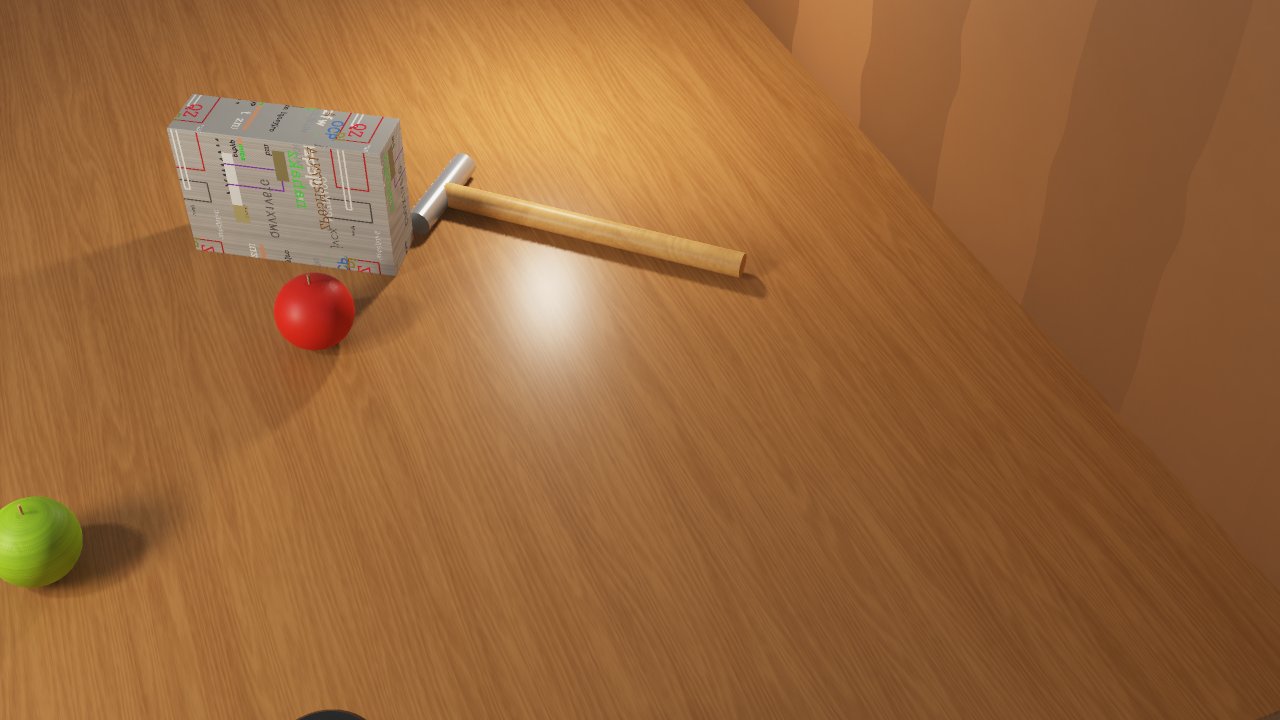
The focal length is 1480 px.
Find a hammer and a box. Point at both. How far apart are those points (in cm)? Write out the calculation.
Hammer: pixel (563, 222), depth: about 148.3 cm
Box: pixel (293, 183), depth: about 139.4 cm
Difference in the image plane: about 25.2 cm
Depth difference = 148.3 - 139.4 = 8.9 cm
Total distance = sqrt(difference in the image plane^2 + depth difference^2) = sqrt(25.2^2 + 8.9^2) = 26.7 cm
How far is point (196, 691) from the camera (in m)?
1.098
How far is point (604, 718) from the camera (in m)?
1.085
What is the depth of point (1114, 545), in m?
1.211
